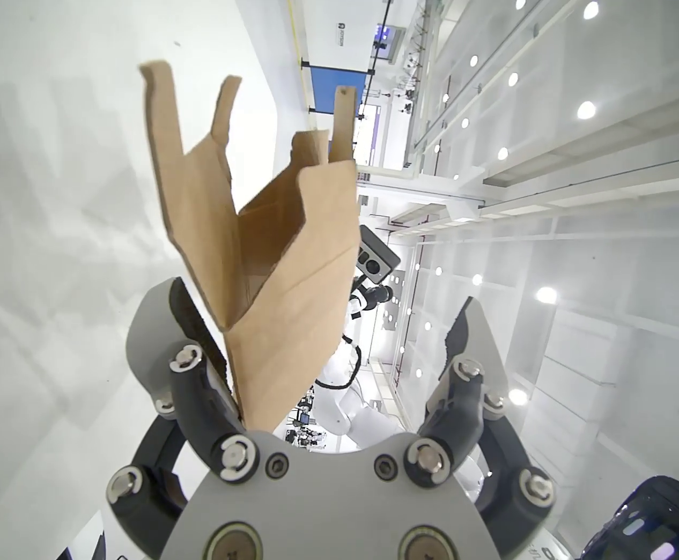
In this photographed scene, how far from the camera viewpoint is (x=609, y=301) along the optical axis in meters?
3.64

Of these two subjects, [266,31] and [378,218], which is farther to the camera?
[378,218]

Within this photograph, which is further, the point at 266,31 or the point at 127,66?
the point at 266,31

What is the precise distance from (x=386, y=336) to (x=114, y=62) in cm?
836.2

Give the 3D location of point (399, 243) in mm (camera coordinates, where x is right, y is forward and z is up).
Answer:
(1991, 8676, 1202)

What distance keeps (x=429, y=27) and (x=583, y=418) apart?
8.20m

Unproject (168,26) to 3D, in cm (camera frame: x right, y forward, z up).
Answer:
(-16.4, 22.5, 24.5)

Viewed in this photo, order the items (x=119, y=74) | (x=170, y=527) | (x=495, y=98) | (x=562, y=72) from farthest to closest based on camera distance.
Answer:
(x=495, y=98) → (x=562, y=72) → (x=119, y=74) → (x=170, y=527)

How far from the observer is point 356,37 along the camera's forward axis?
10.486ft

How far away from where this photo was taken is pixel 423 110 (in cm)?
646.7

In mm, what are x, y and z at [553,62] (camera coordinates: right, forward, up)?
(3383, 3848, 3437)

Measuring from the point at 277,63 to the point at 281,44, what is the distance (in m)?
0.29

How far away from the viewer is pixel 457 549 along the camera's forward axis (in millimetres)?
44

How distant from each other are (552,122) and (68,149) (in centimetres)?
578.7

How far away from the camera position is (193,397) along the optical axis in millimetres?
70

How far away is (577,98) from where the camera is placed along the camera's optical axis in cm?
355.9

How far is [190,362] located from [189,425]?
1.9 centimetres

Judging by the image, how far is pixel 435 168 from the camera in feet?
23.79

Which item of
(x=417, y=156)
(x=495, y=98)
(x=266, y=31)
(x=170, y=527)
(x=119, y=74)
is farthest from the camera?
(x=417, y=156)

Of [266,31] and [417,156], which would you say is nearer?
[266,31]

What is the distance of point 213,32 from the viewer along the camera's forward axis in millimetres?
305

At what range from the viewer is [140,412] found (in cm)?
25.2
